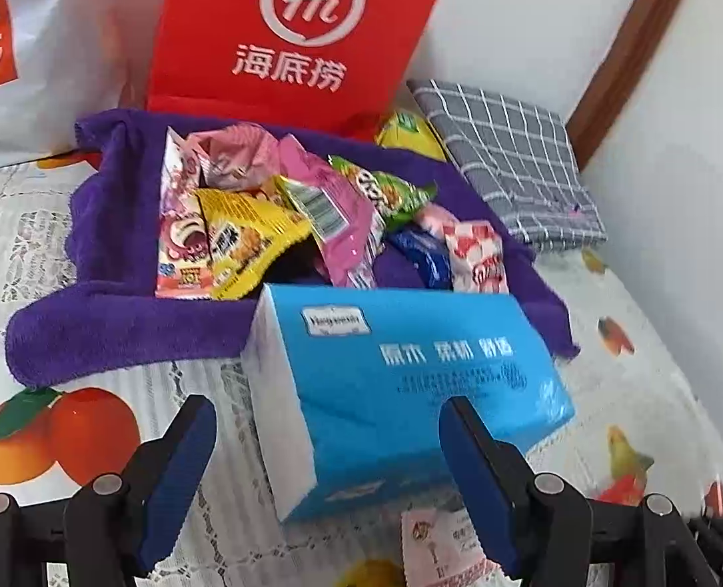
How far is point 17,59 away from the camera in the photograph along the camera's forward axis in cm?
16.3

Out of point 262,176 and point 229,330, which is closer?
point 229,330

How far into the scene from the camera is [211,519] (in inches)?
5.60

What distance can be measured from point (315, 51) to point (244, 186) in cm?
14.3

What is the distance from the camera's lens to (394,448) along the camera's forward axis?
13.8cm

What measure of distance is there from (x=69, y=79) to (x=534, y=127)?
58.9cm

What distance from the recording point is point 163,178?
0.748 ft

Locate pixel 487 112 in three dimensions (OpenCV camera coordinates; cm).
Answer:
(17.0, -23.8, 48.8)

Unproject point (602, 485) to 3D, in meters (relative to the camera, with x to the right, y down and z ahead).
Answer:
(0.179, 0.138, 0.238)

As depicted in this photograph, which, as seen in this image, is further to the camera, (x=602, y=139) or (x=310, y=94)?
(x=602, y=139)

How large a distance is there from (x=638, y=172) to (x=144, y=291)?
0.756m

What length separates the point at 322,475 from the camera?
0.123 meters

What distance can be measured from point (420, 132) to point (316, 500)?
0.390m

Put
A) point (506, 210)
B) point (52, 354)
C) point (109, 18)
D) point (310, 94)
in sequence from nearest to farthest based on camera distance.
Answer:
point (52, 354) → point (109, 18) → point (310, 94) → point (506, 210)

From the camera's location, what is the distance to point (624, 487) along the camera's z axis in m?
0.243

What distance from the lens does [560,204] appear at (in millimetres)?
517

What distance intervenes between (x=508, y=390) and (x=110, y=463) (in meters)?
0.179

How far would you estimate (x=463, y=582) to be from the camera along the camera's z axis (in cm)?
14.9

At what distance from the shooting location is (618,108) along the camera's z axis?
589mm

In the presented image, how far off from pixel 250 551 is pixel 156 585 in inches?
1.68

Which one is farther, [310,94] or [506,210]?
[506,210]

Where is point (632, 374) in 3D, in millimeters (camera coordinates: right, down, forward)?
(287, 84, 359)

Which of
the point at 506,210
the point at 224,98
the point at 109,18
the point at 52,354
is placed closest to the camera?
the point at 52,354
